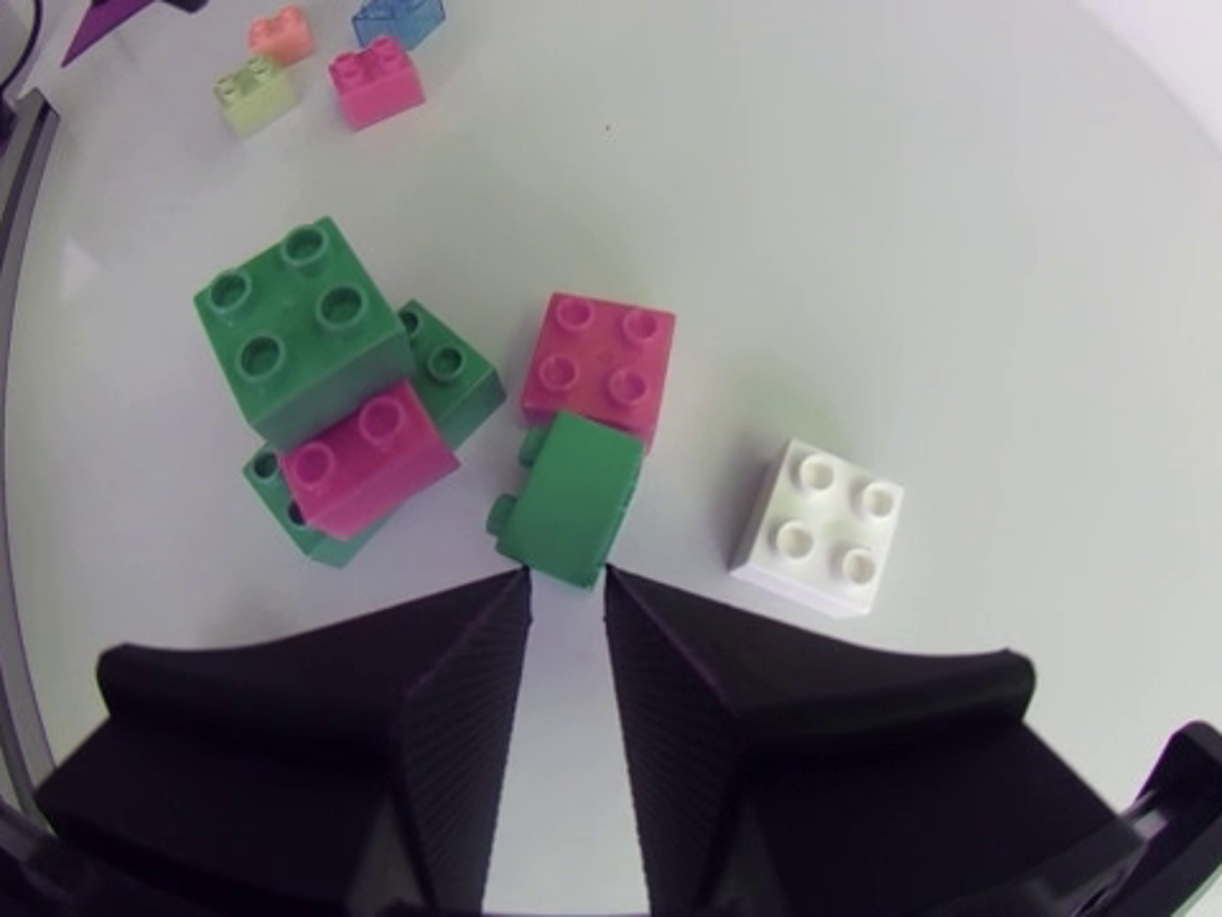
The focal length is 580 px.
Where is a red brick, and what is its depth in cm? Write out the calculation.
Position in the image: (599, 365)
Edges: (533, 353), (663, 379)
Size in pixels = √((663 − 533)² + (379 − 353)²) = 133 px
Physical size ≈ 3.1 cm
Distance from the camera = focal length × physical size / size in pixels = 580 × 3.1 / 133 = 13.5 cm
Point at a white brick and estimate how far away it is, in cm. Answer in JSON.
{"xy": [821, 531], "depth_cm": 11.7}
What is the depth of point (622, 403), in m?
0.126
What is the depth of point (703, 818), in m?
0.045
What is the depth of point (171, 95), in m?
0.229
